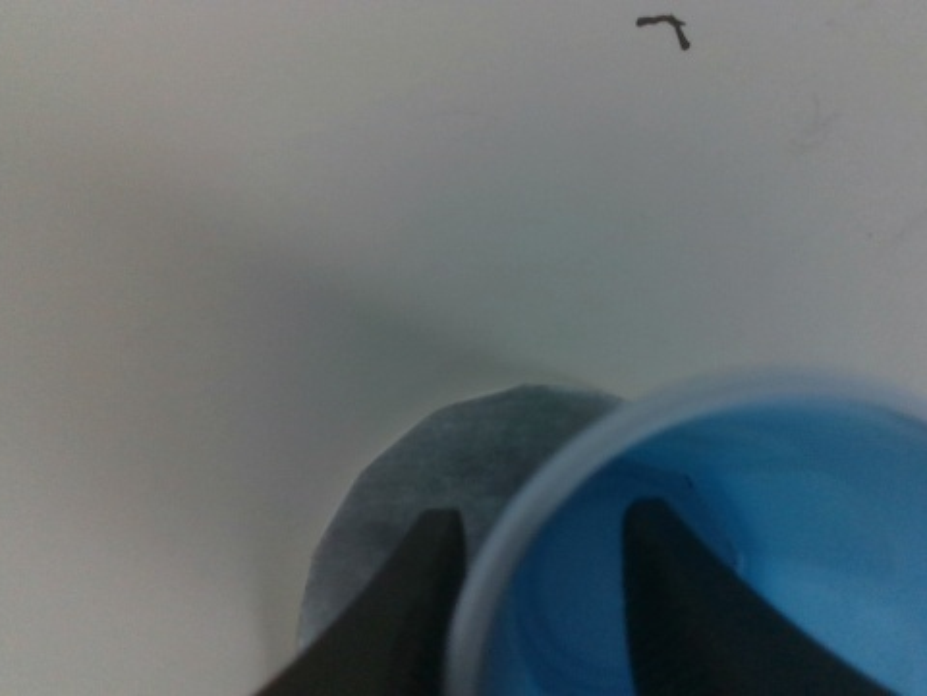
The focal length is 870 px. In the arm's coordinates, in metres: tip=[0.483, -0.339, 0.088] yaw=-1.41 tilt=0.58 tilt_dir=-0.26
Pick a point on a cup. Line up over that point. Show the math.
Cup: at (815, 522)
Going straight down, the gripper lands at: (483, 554)
Error right in the image ≈ 0.065 m
Error up in the image ≈ 0.004 m
Image right, in the arm's axes = (cos(yaw), sin(yaw)) = (cos(-1.41), sin(-1.41)) = (0.160, -0.987)
Image up, in the arm's axes = (-sin(yaw), cos(yaw)) = (0.987, 0.160)
Move = error right × image right + error up × image up = 0.065 × (0.160, -0.987) + 0.004 × (0.987, 0.160) = (0.014, -0.064) m
New position = tip + move = (0.483, -0.339) + (0.014, -0.064) = (0.497, -0.403) m
Distance to move = √(0.014² + (-0.064)²) = 0.066 m
Lined up before the move (within 0.02 m)? 0.066 ≥ 0.02, so no
